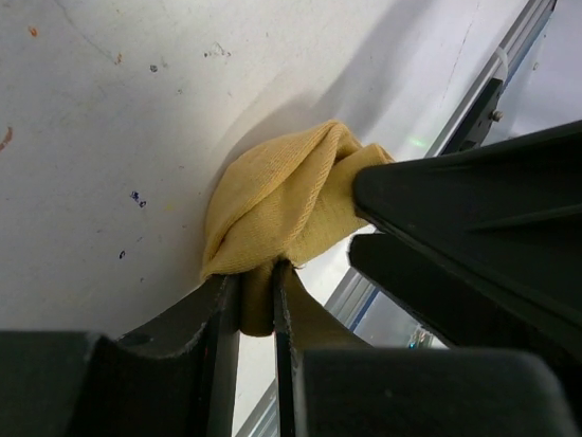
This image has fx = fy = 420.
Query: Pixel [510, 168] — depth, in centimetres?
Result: 11.9 cm
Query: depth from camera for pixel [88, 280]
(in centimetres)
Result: 10.4 cm
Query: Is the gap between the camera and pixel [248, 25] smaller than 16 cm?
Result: Yep
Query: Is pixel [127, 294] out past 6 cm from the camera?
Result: Yep
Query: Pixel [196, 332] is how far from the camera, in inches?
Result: 3.1 in
